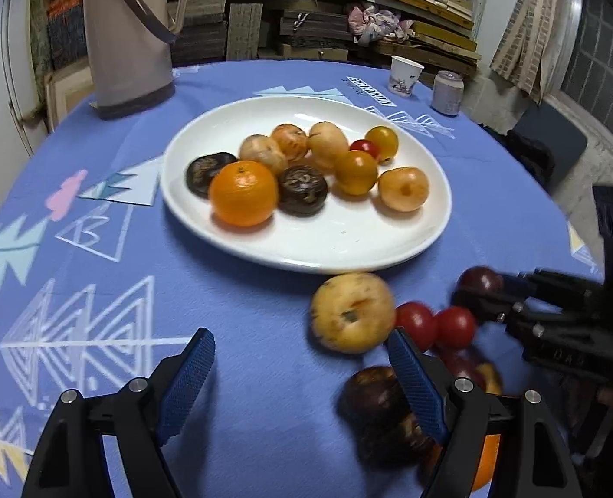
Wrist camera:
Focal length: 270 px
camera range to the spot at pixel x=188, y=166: 197 mm.
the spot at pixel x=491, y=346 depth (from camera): 157 mm.
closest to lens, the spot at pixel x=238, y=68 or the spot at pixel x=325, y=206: The spot at pixel x=325, y=206.
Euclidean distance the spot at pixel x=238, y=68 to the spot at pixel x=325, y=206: 490 mm.
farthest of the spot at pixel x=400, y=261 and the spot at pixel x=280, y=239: The spot at pixel x=280, y=239.
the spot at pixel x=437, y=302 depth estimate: 177 mm.
